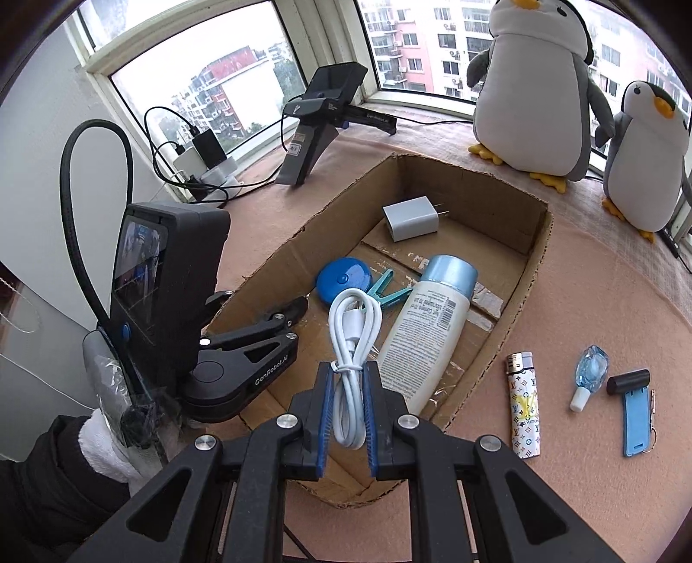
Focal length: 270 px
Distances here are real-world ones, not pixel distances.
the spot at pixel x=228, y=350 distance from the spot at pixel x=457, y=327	0.15 meters
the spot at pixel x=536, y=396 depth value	0.15 meters
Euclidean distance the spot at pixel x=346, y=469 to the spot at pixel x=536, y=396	0.15 meters
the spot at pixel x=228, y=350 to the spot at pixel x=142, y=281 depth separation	0.06 meters
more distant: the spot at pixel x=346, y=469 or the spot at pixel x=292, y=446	The spot at pixel x=346, y=469
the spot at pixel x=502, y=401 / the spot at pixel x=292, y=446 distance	0.17 meters
